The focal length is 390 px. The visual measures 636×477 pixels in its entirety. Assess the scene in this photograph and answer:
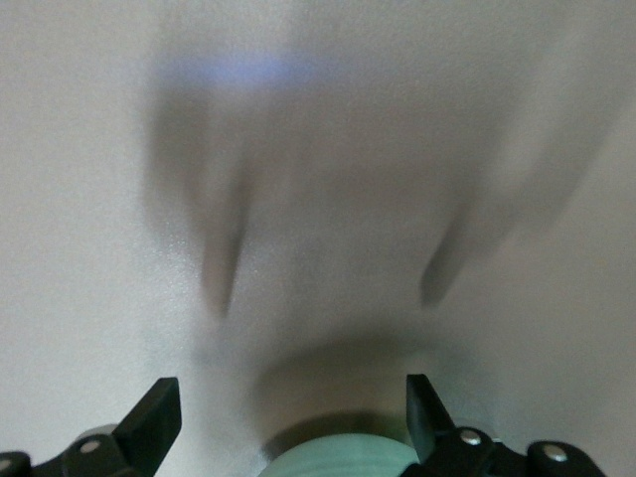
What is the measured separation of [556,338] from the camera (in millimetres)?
181

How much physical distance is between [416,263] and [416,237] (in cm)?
1.3

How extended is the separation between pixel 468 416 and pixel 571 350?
6.4 cm

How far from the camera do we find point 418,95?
0.123 metres

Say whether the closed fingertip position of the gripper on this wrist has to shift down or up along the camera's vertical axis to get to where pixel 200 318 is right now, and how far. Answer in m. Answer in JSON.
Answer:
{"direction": "up", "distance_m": 0.026}

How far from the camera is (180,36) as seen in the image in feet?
0.365

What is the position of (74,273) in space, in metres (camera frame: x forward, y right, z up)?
(0.151, -0.097, -0.013)

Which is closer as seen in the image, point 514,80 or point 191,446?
point 514,80

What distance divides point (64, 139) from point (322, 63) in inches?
3.44

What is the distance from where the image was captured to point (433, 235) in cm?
15.0

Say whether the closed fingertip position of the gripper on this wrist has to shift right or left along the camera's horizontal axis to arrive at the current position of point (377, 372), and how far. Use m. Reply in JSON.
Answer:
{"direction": "right", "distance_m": 0.038}

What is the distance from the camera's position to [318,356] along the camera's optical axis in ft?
0.590

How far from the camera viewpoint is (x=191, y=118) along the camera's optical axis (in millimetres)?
123

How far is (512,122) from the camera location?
0.423ft

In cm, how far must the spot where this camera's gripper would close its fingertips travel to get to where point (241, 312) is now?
3.7

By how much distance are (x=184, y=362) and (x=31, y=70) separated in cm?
12.7

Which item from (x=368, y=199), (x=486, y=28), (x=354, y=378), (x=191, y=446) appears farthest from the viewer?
(x=191, y=446)

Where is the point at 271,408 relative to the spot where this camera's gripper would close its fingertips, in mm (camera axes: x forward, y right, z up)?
(33, -14, -27)

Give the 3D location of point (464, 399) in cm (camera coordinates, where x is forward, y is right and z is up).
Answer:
(20.0, 7.6, -8.4)

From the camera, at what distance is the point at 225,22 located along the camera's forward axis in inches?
4.34

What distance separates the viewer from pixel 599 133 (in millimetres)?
132

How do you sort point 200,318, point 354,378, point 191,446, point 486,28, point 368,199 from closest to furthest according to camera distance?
1. point 486,28
2. point 368,199
3. point 200,318
4. point 354,378
5. point 191,446

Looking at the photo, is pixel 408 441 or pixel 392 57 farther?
pixel 408 441

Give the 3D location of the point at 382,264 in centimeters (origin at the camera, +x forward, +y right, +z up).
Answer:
(15.5, 2.5, -1.0)

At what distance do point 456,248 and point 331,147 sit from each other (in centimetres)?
6.6

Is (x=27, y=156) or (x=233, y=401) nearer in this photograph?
(x=27, y=156)

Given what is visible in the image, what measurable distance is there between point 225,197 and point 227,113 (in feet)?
0.096
